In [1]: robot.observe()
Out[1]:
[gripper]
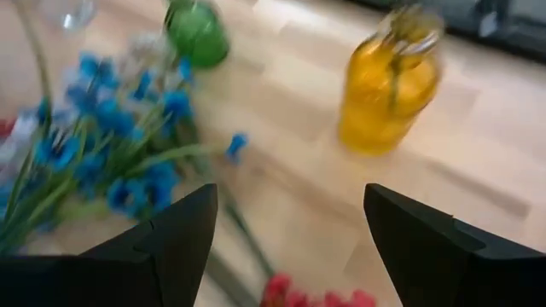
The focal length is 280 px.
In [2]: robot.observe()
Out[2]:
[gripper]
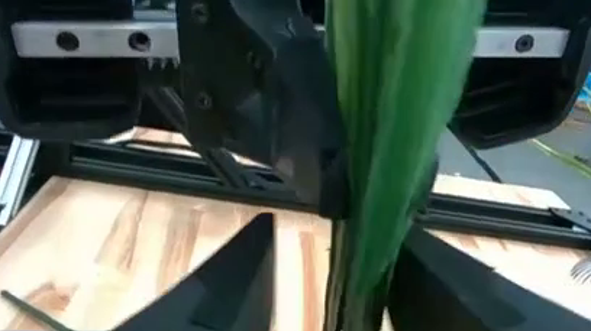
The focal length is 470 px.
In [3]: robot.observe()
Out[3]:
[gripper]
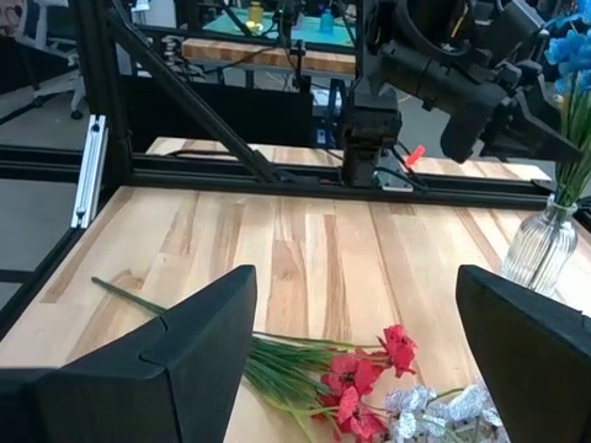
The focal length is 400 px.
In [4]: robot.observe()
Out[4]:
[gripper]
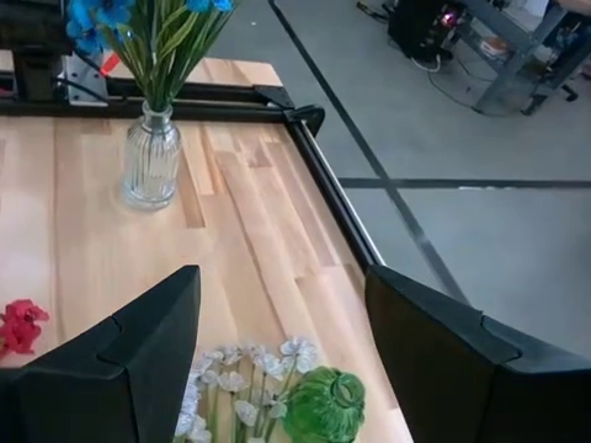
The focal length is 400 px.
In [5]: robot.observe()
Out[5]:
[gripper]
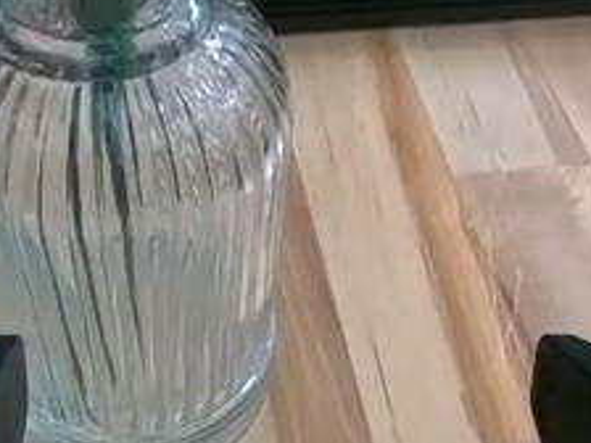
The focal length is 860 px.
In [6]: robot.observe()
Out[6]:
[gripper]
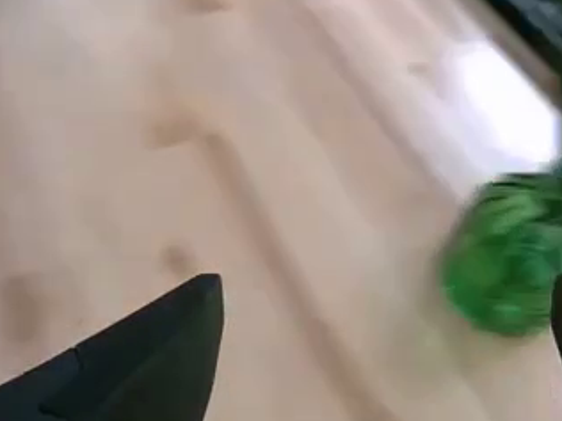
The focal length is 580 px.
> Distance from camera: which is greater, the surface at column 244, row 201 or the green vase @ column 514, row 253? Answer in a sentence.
Comparing how far the surface at column 244, row 201 and the green vase @ column 514, row 253 are from the camera, the farther is the surface at column 244, row 201.
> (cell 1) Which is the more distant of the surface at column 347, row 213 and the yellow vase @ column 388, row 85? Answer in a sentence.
From the camera's viewpoint, the farther of the surface at column 347, row 213 and the yellow vase @ column 388, row 85 is the surface at column 347, row 213.
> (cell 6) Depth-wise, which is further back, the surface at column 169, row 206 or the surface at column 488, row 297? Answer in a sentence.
Of the surface at column 169, row 206 and the surface at column 488, row 297, the camera is farther from the surface at column 169, row 206.
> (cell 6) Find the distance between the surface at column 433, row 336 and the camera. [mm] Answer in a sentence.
The distance from the camera to the surface at column 433, row 336 is 261 millimetres.
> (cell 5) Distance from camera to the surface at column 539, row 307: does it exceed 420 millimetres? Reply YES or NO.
NO
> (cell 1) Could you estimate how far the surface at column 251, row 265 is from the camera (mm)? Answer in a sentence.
From where the picture was taken, the surface at column 251, row 265 is about 239 millimetres away.
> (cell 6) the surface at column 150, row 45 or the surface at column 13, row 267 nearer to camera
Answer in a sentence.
Looking at the surface at column 150, row 45 and the surface at column 13, row 267, the camera sits closer to the surface at column 13, row 267.
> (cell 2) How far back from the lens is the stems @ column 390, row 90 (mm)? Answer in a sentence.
The distance from the camera to the stems @ column 390, row 90 comes out to 65 millimetres.
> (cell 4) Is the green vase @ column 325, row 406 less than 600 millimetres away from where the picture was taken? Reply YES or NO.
YES
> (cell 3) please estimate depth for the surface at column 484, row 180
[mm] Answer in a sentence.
The surface at column 484, row 180 lies at roughly 676 millimetres from the camera.
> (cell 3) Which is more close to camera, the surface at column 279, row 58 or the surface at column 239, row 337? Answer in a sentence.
Of the surface at column 239, row 337 and the surface at column 279, row 58, the one nearer the lens is the surface at column 239, row 337.
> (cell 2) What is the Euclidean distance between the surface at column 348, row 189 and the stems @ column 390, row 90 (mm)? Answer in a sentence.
In the real scene, the surface at column 348, row 189 and the stems @ column 390, row 90 are separated by 22 millimetres, point to point.
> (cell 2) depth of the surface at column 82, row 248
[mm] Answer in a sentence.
The range from the camera to the surface at column 82, row 248 is 457 millimetres.
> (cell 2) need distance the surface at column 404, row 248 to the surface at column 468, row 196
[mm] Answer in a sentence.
From the surface at column 404, row 248 to the surface at column 468, row 196 it is 691 millimetres.
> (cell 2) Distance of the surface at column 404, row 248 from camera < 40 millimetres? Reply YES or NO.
NO
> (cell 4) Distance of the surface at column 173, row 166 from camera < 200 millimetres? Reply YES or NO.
NO
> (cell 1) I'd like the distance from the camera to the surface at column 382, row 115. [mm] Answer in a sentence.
Seen from the camera, the surface at column 382, row 115 lies at a depth of 198 millimetres.
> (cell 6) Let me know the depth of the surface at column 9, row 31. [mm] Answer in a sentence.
Measured from the camera, the surface at column 9, row 31 is 353 millimetres away.
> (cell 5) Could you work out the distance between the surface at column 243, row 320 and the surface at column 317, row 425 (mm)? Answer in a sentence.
The actual distance between the surface at column 243, row 320 and the surface at column 317, row 425 is close to 48 millimetres.
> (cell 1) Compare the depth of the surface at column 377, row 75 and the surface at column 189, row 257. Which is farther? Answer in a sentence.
Of the two, the surface at column 377, row 75 and the surface at column 189, row 257, the farther is the surface at column 377, row 75.
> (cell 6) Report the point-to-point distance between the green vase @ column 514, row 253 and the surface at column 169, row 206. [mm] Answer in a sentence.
The actual distance between the green vase @ column 514, row 253 and the surface at column 169, row 206 is close to 164 millimetres.
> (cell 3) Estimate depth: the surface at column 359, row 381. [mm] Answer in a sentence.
The surface at column 359, row 381 is at a depth of 314 millimetres.
